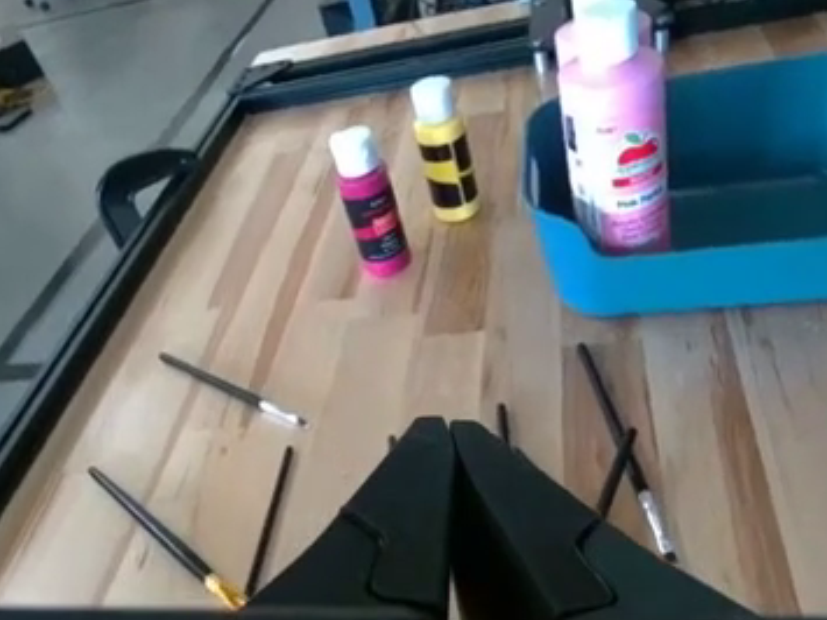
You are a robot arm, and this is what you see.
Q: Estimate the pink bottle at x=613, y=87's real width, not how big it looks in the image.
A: 4.6 centimetres.
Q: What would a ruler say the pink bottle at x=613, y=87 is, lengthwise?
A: 12.5 centimetres.
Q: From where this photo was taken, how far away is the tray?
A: 45.8 centimetres.
